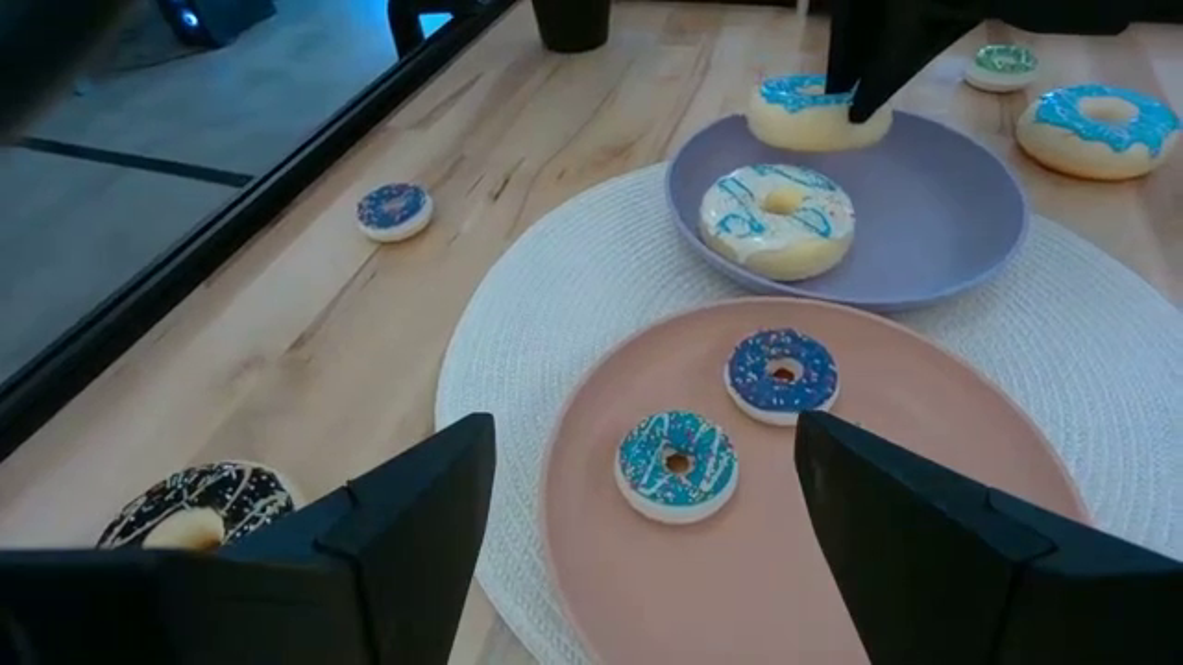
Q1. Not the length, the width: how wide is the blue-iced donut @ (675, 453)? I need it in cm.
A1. About 4.7 cm across.

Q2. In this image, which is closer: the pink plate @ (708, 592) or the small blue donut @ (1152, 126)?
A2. Looks like the pink plate.

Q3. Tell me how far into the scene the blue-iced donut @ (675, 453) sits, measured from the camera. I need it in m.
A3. I'd estimate 0.241 m.

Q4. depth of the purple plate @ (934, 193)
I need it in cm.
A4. 36.6 cm.

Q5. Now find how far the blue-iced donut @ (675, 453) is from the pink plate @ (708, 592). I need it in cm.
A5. Around 5.3 cm.

